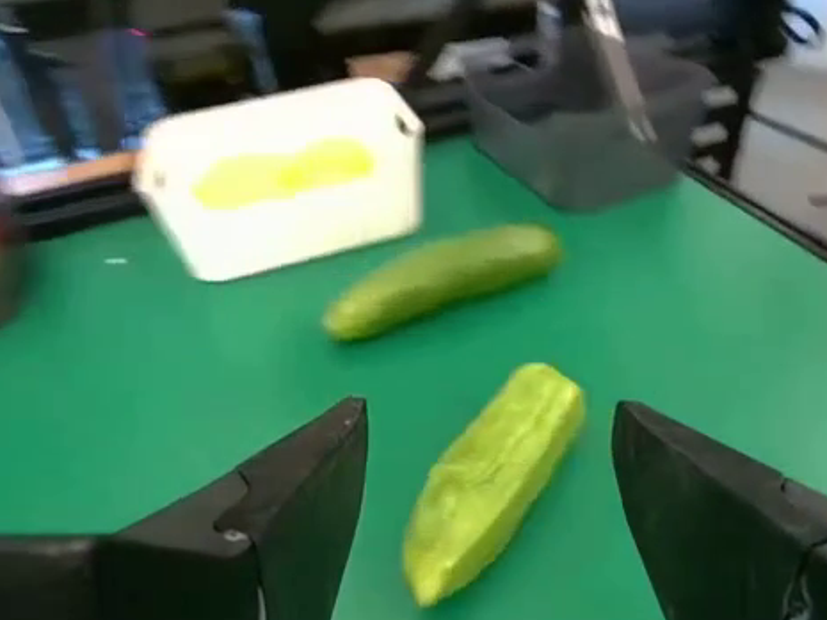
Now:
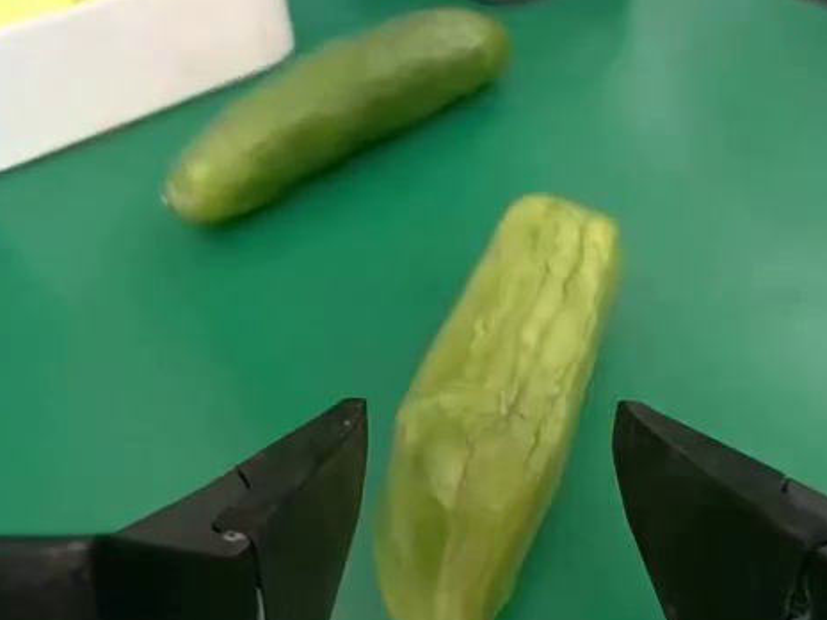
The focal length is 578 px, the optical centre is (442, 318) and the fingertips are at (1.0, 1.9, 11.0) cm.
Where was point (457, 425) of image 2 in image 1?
[455, 478]
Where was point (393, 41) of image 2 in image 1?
[481, 245]
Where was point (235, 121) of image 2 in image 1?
[373, 282]
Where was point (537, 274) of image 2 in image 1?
[524, 410]
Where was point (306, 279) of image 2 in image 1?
[394, 386]
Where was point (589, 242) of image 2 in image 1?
[560, 397]
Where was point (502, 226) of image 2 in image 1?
[511, 378]
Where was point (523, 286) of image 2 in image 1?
[513, 415]
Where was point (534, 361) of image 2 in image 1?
[508, 456]
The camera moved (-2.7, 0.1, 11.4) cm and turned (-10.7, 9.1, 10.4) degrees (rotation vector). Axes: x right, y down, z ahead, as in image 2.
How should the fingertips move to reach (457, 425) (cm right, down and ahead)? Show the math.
In image 1: (455, 478)
Lens distortion: small
Corrected for the turn = (455, 478) rotated by (10.7, -9.1, -10.4) degrees = (382, 371)
Shift in x = 382 - 457 = -75 px
Pixels from centre = 382 - 442 = -60 px
Depth = (focal length * move right - pixels from centre * move ahead) / shift = (578 * (-2.7) - (-60) * 11.4) / (-75) = (-1560.6 - (-684)) / (-75) = -876.6 / (-75) = 11.7 cm
Right of the camera = (x - centre x) * depth / focal length = (457 - 442) * 11.7 / 578 = 0.3 cm
Down from the camera = (y - centre y) * depth / focal length = (425 - 318) * 11.7 / 578 = 2.2 cm
From the fingertips = (right, down, depth) - fingertips = (0.3, 2.2, 11.7) - (1.0, 1.9, 11.0) = (-0.7, 0.3, 0.7) cm
Would the fingertips close on that exact spot? maybe
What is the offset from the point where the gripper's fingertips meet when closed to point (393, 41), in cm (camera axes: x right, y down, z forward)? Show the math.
In image 1: (481, 245)
Lens distortion: small
Corrected for the turn = (481, 245) rotated by (10.7, -9.1, -10.4) degrees = (364, 134)
Shift in y = 134 - 41 = 93 px
Pixels from centre = 134 - 318 = -184 px
Depth = (focal length * move down - pixels from centre * move ahead) / shift = (578 * 0.1 - (-184) * 11.4) / 93 = (57.8 - (-2097.6)) / 93 = 2155.4 / 93 = 23.2 cm
Right of the camera = (x - centre x) * depth / focal length = (393 - 442) * 23.2 / 578 = -2.0 cm
Down from the camera = (y - centre y) * depth / focal length = (41 - 318) * 23.2 / 578 = -11.1 cm
From the fingertips = (right, down, depth) - fingertips = (-2.0, -11.1, 23.2) - (1.0, 1.9, 11.0) = (-3.0, -13.0, 12.2) cm
Would the fingertips close on that exact spot? no
